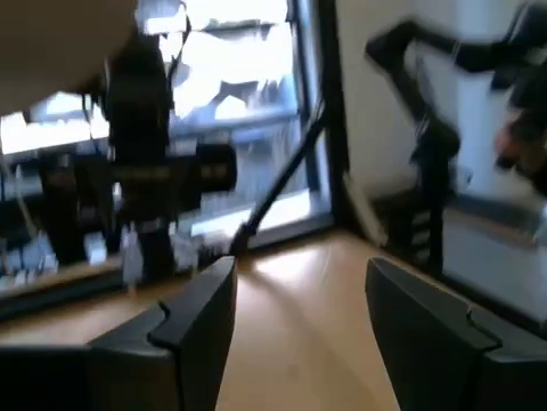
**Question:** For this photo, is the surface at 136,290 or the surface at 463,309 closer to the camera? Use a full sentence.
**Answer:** Weighing the surface at 136,290 against the surface at 463,309 for camera distance, the nearer is the surface at 463,309.

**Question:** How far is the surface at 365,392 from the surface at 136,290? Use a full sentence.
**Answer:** The distance of the surface at 365,392 from the surface at 136,290 is about 41.3 centimetres.

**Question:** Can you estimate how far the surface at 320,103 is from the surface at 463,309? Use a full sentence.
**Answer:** The segment joining the surface at 463,309 and the surface at 320,103 has a length of 62.6 centimetres.

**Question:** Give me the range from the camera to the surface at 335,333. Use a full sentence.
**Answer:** From where the picture was taken, the surface at 335,333 is about 43.8 centimetres away.

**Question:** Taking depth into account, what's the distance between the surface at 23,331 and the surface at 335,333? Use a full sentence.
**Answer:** The 3D distance between the surface at 23,331 and the surface at 335,333 comes to 46.2 centimetres.

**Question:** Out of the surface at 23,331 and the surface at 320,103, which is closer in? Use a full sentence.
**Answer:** The surface at 23,331 and the surface at 320,103 differ in depth, and the closer of them is the surface at 23,331.

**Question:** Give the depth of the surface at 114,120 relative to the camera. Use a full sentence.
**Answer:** Along the camera's viewing axis, the surface at 114,120 is 34.9 centimetres out.

